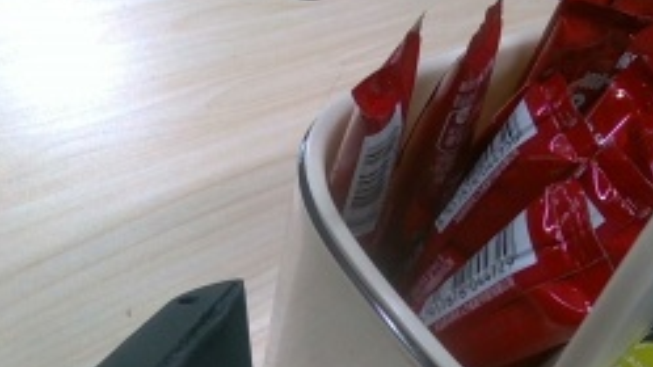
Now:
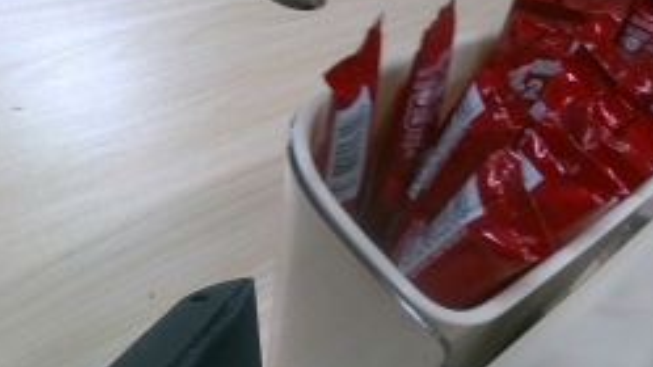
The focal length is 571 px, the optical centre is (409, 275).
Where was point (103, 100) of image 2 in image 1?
[83, 88]
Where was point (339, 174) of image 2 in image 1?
[359, 206]
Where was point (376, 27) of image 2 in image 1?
[414, 31]
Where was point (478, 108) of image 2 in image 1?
[529, 132]
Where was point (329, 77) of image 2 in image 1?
[357, 92]
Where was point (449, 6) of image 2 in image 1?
[496, 7]
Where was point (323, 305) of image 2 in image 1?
[333, 361]
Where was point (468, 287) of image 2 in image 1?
[510, 352]
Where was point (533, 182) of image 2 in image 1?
[595, 225]
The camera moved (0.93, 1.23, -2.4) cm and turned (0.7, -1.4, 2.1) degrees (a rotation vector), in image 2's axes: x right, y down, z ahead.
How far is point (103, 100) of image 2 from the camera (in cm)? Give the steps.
Same point in image 1: (83, 88)
Lens distortion: small
Corrected for the turn = (83, 88) rotated by (-0.7, 1.4, -2.1) degrees = (96, 110)
Parallax in y = 110 - 100 = 10 px
Pixels from centre = 110 - 275 = -165 px
Depth = (focal length * move down - pixels from centre * move ahead) / parallax = (571 * 1.23 - (-165) * (-2.4)) / 10 = (702.33 - 396) / 10 = 306.33 / 10 = 30.6 cm
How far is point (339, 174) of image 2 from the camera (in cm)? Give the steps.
Same point in image 1: (359, 206)
Lens distortion: small
Corrected for the turn = (359, 206) rotated by (-0.7, 1.4, -2.1) degrees = (371, 215)
Parallax in y = 215 - 174 = 41 px
Pixels from centre = 215 - 275 = -60 px
Depth = (focal length * move down - pixels from centre * move ahead) / parallax = (571 * 1.23 - (-60) * (-2.4)) / 41 = (702.33 - 144) / 41 = 558.33 / 41 = 13.6 cm
